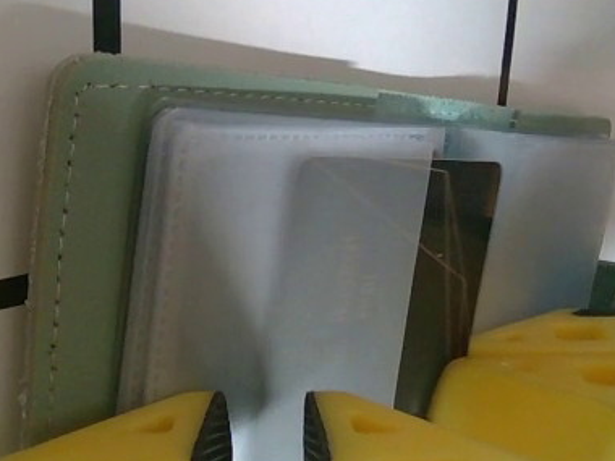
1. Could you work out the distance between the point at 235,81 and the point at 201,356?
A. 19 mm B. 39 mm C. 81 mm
B
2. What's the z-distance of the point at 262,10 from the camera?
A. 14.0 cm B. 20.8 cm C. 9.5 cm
C
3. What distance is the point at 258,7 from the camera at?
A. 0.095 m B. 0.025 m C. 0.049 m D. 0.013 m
A
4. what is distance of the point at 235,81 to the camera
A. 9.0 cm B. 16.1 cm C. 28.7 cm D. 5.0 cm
A
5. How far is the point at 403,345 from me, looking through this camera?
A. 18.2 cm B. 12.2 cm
B
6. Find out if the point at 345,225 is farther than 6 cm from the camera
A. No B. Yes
B
